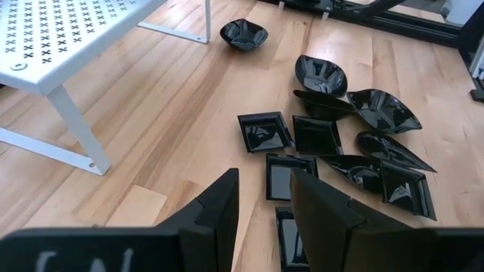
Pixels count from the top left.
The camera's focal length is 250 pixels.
### The gripper should line up with the square black plate at <266, 134>; which way should it move sideways?
A) left
B) right
B

### In the wrist camera image, does the square black plate at <266, 134> need to be moved right or left to be at the dark plate at <383, 112>?
A) left
B) right
B

